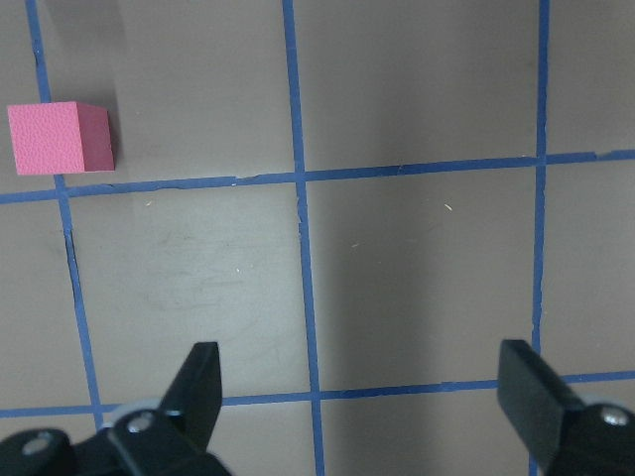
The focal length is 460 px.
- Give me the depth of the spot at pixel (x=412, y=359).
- The spot at pixel (x=412, y=359) lies at roughly 49.9 centimetres from the camera.
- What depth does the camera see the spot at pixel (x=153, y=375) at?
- The range from the camera to the spot at pixel (x=153, y=375) is 50.1 centimetres.
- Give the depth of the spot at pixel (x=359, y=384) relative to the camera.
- The spot at pixel (x=359, y=384) lies at roughly 50.4 centimetres from the camera.
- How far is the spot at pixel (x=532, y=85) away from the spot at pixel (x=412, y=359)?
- As the crow flies, the spot at pixel (x=532, y=85) to the spot at pixel (x=412, y=359) is 30.2 centimetres.
